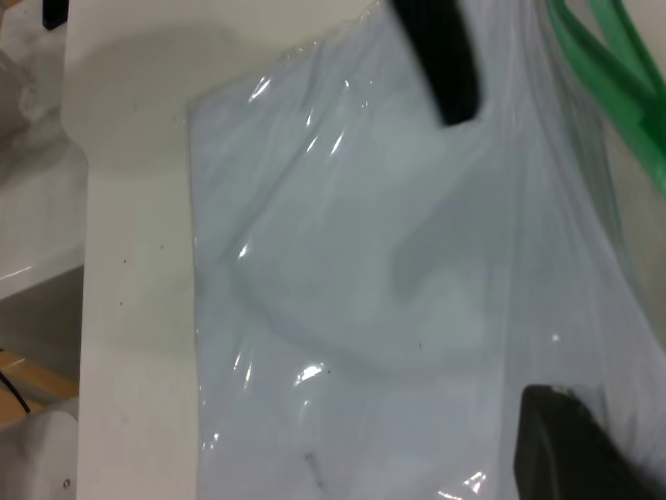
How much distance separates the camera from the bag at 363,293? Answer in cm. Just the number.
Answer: 27.7
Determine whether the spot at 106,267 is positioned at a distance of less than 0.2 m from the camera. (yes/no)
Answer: No
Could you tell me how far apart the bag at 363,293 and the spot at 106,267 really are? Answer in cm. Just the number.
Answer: 15.9
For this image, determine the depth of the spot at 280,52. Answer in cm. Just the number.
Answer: 38.2
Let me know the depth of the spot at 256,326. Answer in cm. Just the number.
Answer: 29.1
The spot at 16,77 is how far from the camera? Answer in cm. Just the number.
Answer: 122.2
